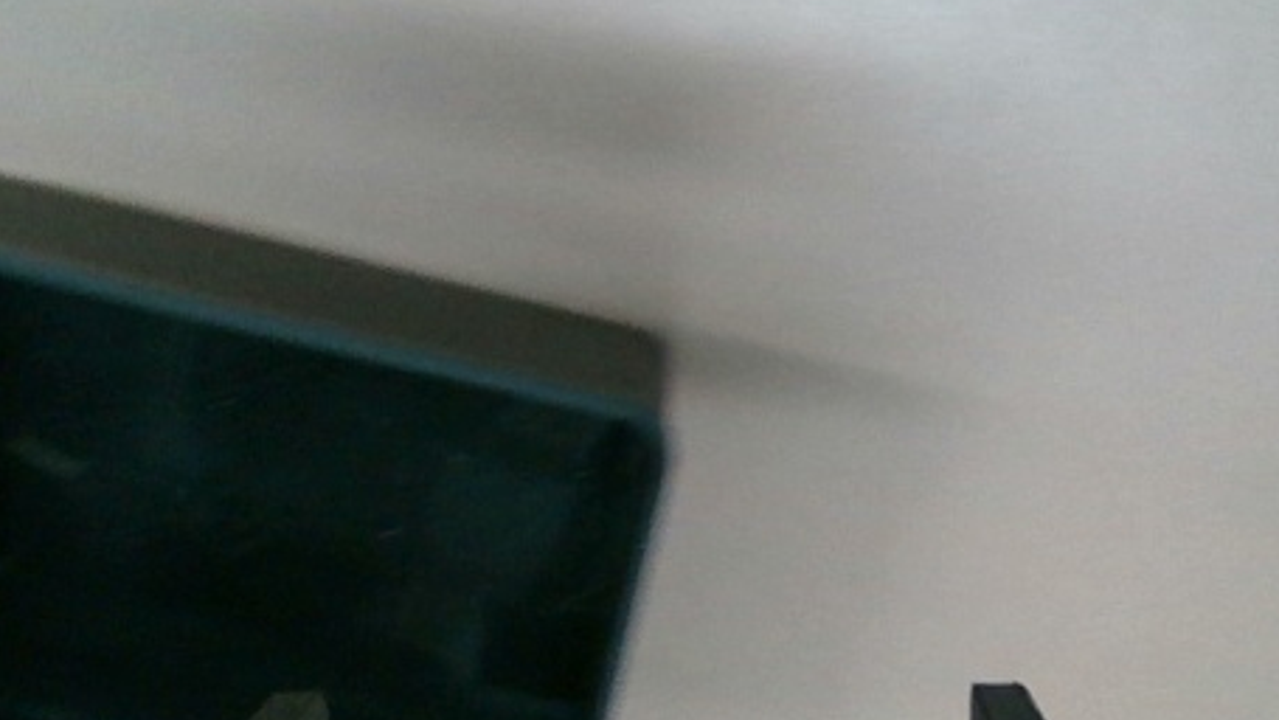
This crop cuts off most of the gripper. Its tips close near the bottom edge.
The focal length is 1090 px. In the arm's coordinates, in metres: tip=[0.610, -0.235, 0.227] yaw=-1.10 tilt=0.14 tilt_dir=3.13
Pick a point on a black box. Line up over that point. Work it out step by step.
Black box: pixel (158, 471)
Going straight down, the gripper lands at: (730, 318)
Error right in the image ≈ -0.221 m
Error up in the image ≈ -0.061 m
Image right, in the arm's axes = (cos(yaw), sin(yaw)) = (cos(-1.10), sin(-1.10)) = (0.454, -0.891)
Image up, in the arm's axes = (-sin(yaw), cos(yaw)) = (0.891, 0.454)
Move = error right × image right + error up × image up = -0.221 × (0.454, -0.891) + (-0.061) × (0.891, 0.454) = (-0.155, 0.169) m
Target = tip + move = (0.610, -0.235) + (-0.155, 0.169) = (0.455, -0.066) m
Distance to move = √((-0.155)² + 0.169²) = 0.229 m
Lined up before the move (within 0.02 m)? 0.229 ≥ 0.02, so no
